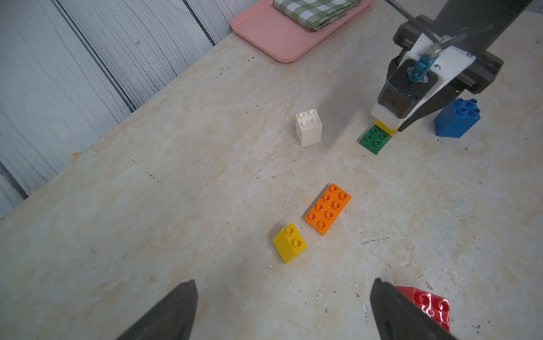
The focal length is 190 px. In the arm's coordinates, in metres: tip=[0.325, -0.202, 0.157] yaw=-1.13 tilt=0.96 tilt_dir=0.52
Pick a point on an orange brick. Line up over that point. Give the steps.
Orange brick: at (331, 204)
Spot straight below the gripper: (289, 285)
Error right in the picture ≈ 0.057 m
Error up in the picture ≈ 0.088 m
Picture right, in the arm's axes = (cos(yaw), sin(yaw)) = (cos(-1.13), sin(-1.13)) = (0.427, -0.904)
Picture up, in the arm's axes = (-sin(yaw), cos(yaw)) = (0.904, 0.427)
Move = error right · picture right + error up · picture up = 0.057 · (0.427, -0.904) + 0.088 · (0.904, 0.427) = (0.104, -0.014) m
Target = tip + move = (0.325, -0.202) + (0.104, -0.014) = (0.429, -0.216) m
Distance to move = √(0.104² + (-0.014)²) = 0.105 m
Already lined up (within 0.02 m)? 0.105 ≥ 0.02, so no
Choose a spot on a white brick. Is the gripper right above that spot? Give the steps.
White brick: at (310, 124)
Spot straight below the gripper: (289, 285)
Error right in the picture ≈ 0.037 m
Error up in the picture ≈ 0.191 m
Picture right, in the arm's axes = (cos(yaw), sin(yaw)) = (cos(-1.13), sin(-1.13)) = (0.427, -0.904)
Picture up, in the arm's axes = (-sin(yaw), cos(yaw)) = (0.904, 0.427)
Move = error right · picture right + error up · picture up = 0.037 · (0.427, -0.904) + 0.191 · (0.904, 0.427) = (0.188, 0.048) m
Target = tip + move = (0.325, -0.202) + (0.188, 0.048) = (0.513, -0.154) m
Distance to move = √(0.188² + 0.048²) = 0.194 m
Lined up (within 0.02 m)? 0.194 ≥ 0.02, so no
